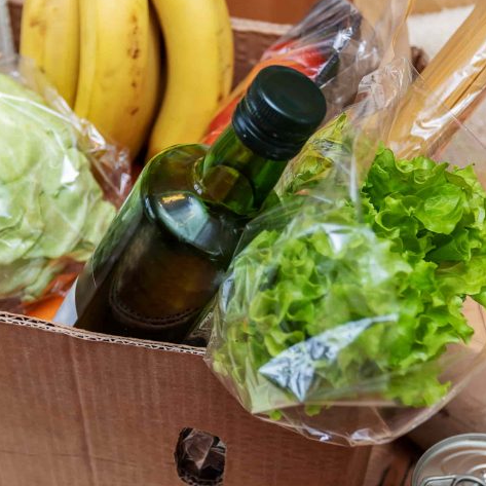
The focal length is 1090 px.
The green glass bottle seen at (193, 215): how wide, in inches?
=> Roughly 2.3 inches
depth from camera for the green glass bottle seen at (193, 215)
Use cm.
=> Roughly 52.8 centimeters
